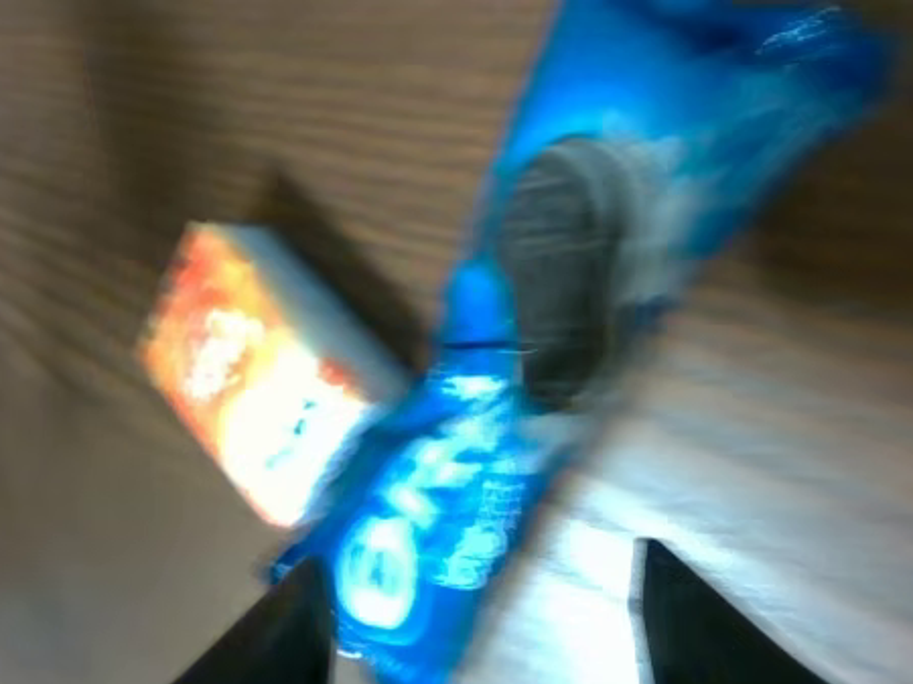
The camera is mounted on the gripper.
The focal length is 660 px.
(1) Lateral shift needed to align the end effector with the Oreo pack at column 435, row 510?
Solution: left 7 millimeters
(2) Measured only along the gripper's pointing direction, how far away from the fingertips is the Oreo pack at column 435, row 510?
Solution: 44 millimeters
